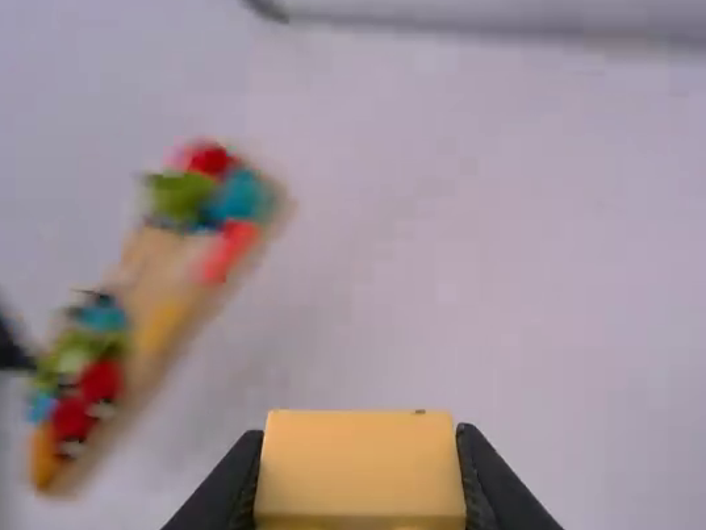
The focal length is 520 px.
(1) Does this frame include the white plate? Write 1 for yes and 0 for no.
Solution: 0
